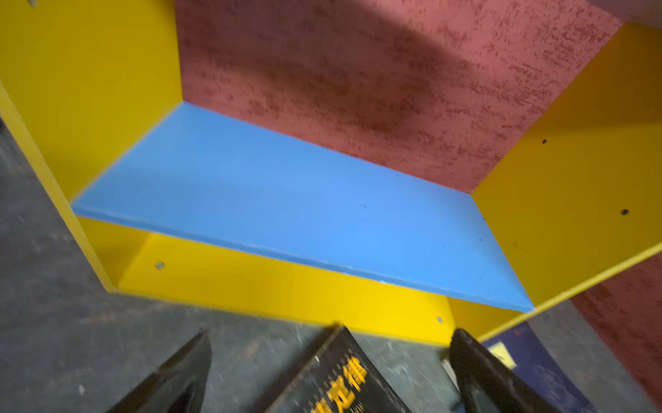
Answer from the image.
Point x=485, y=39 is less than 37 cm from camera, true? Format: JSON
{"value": false}
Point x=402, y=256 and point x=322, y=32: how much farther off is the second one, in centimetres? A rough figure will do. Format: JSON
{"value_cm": 13}
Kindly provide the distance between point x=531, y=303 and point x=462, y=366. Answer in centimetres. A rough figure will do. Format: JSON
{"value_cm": 30}
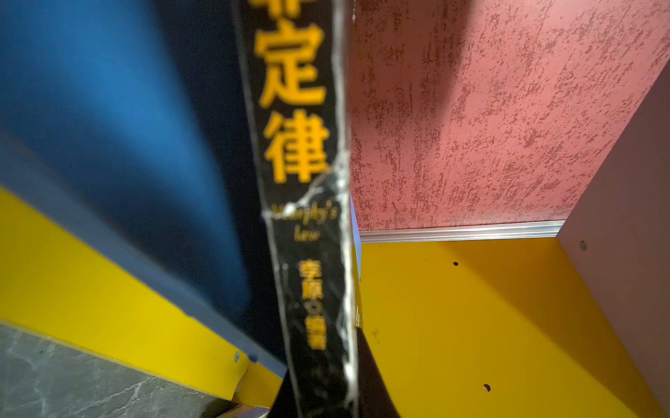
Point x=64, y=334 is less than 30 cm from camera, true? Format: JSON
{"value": true}
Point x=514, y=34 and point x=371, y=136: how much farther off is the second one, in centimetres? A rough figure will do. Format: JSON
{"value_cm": 16}
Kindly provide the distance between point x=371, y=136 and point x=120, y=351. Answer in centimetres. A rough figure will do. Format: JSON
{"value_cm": 45}
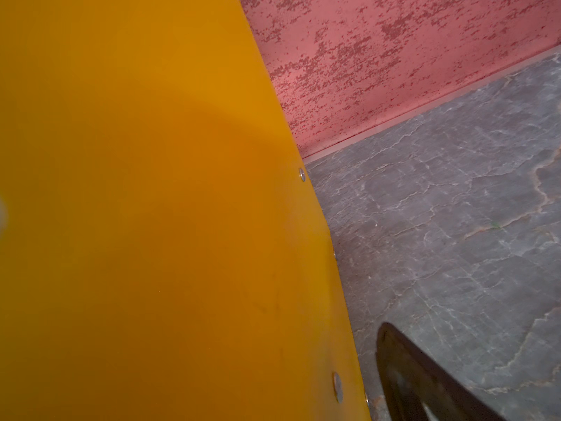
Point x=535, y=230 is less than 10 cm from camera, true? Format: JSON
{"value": false}
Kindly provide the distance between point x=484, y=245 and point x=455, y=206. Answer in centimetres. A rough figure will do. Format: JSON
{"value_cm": 5}
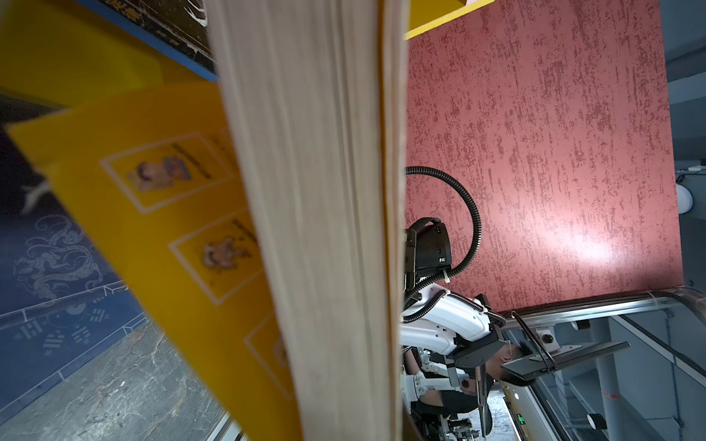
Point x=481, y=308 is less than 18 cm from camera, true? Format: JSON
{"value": false}
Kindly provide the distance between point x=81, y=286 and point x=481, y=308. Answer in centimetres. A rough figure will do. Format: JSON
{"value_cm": 52}
